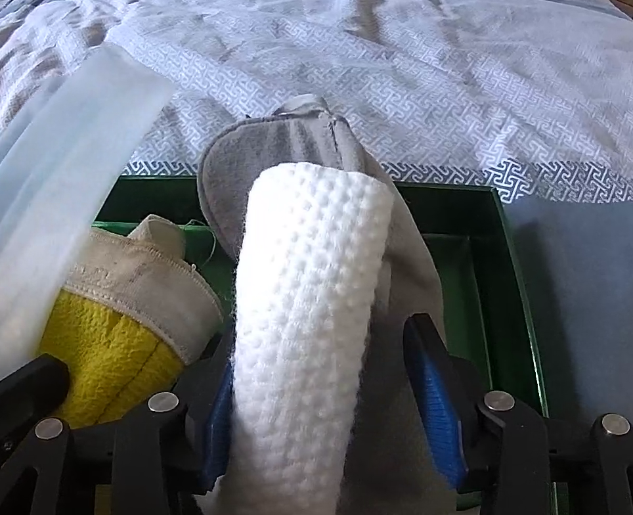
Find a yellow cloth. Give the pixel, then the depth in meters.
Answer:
(113, 351), 0.107 meters

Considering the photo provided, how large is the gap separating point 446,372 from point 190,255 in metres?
0.120

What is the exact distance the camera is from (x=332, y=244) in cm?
9.8

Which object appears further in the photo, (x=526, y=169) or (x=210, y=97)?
(x=210, y=97)

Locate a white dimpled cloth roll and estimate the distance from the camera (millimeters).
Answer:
[303, 331], 90 millimeters

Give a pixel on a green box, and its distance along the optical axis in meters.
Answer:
[513,298], 0.135 meters

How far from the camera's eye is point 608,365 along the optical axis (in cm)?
13.3

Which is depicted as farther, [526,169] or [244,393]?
[526,169]

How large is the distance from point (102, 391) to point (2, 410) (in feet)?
0.103

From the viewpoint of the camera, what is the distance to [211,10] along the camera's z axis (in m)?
0.308

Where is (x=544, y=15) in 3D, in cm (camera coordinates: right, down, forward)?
(24.4, -25.5, 34.0)

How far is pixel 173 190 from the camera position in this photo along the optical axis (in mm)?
161

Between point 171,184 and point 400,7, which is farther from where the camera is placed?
point 400,7

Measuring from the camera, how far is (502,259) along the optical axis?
0.144 meters

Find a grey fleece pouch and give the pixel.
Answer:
(297, 154)

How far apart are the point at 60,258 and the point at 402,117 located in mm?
185

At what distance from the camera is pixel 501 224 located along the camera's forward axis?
0.479 ft

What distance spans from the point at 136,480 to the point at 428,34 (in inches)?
13.08

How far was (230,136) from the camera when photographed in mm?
151

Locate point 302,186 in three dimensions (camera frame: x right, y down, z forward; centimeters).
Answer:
(-0.4, -1.8, 10.4)

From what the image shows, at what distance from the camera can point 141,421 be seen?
0.072 metres
